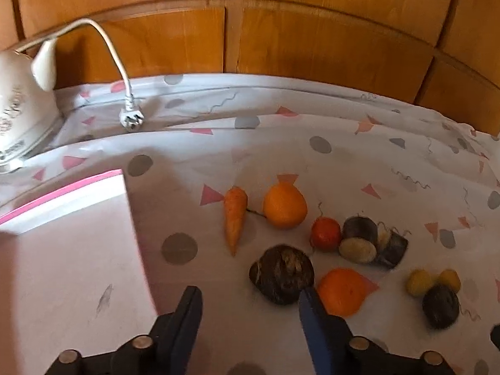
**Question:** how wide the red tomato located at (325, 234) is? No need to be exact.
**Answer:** 3 centimeters

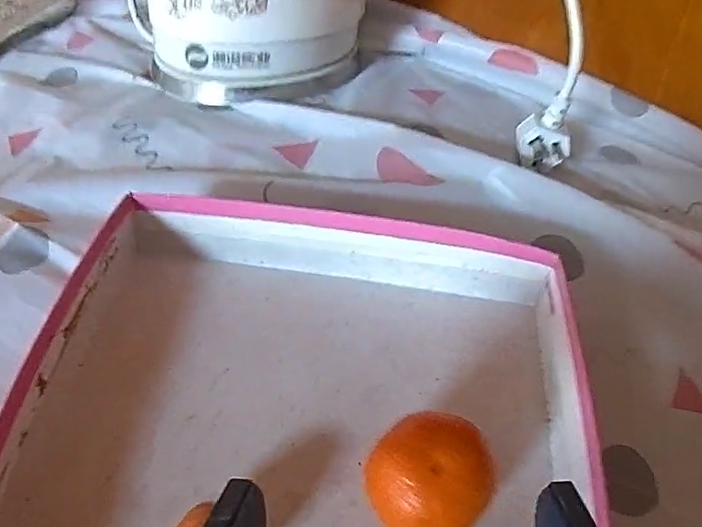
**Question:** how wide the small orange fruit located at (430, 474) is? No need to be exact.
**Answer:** 4 centimeters

